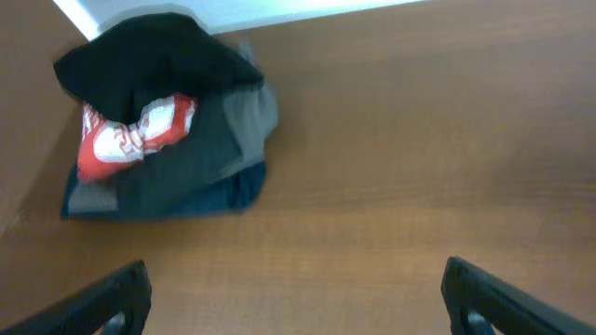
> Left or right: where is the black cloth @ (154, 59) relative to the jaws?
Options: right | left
left
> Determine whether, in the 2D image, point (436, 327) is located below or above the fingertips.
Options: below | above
below
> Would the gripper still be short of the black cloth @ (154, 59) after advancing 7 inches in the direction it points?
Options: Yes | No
Yes
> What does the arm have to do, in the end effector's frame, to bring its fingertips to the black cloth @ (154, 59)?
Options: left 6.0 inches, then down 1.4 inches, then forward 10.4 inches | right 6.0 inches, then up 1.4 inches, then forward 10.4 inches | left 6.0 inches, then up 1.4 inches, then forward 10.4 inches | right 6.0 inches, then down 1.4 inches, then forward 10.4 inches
left 6.0 inches, then up 1.4 inches, then forward 10.4 inches
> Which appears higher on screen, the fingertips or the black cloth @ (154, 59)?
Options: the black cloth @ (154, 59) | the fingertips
the black cloth @ (154, 59)
